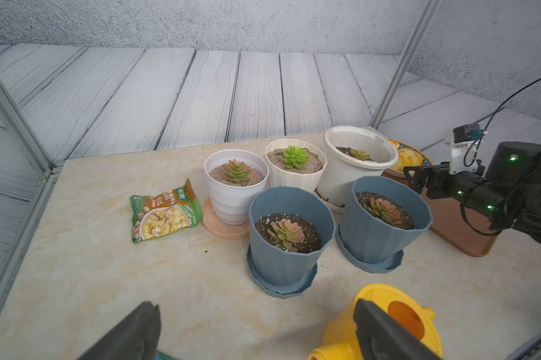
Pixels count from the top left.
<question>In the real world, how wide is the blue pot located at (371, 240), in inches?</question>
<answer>around 6.6 in</answer>
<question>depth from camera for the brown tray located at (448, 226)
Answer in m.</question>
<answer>around 0.519 m</answer>
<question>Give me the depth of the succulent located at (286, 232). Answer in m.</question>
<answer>around 0.350 m</answer>
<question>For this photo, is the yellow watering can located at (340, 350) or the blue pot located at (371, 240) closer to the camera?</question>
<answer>the yellow watering can</answer>
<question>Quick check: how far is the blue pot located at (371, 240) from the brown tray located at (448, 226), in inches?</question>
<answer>around 12.3 in</answer>
